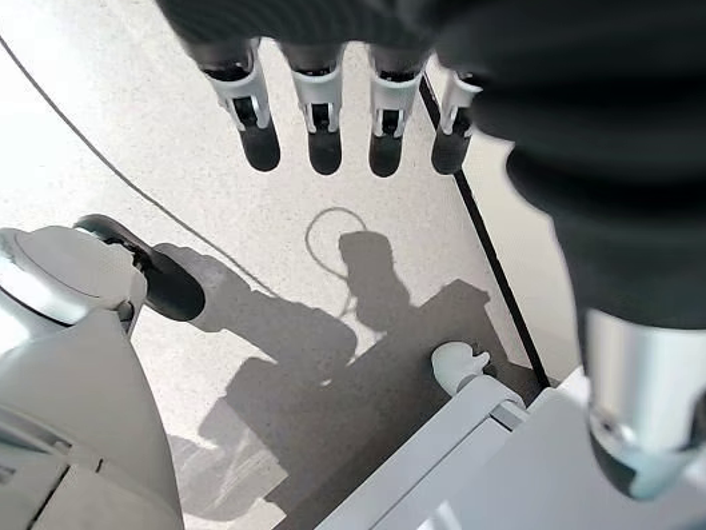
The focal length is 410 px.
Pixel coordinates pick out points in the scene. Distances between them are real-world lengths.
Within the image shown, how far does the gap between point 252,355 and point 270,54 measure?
483 millimetres

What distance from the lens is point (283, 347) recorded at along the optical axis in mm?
709

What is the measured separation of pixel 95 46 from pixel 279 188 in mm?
298

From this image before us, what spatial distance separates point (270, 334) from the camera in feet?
2.29

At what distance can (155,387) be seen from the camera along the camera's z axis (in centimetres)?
65.2

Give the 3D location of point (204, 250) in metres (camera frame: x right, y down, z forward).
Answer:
(-0.234, -0.023, 0.646)

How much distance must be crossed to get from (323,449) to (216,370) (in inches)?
10.07

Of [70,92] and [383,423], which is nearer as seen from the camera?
[70,92]

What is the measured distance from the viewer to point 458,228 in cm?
79.7

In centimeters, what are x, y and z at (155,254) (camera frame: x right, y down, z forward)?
(-28.6, -1.5, 59.5)

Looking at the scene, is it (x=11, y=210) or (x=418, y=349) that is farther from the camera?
(x=418, y=349)

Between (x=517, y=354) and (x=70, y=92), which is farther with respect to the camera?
(x=517, y=354)

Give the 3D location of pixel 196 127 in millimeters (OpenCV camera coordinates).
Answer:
(-230, -201, 615)

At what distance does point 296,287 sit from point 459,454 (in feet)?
1.21

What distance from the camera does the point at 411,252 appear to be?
0.77 meters

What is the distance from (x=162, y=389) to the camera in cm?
65.5

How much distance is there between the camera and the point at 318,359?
73.3 centimetres

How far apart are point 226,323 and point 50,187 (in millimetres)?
304

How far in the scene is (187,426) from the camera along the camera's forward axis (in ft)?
2.21

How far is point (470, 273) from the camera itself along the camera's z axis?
32.14 inches

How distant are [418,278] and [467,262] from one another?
0.359ft
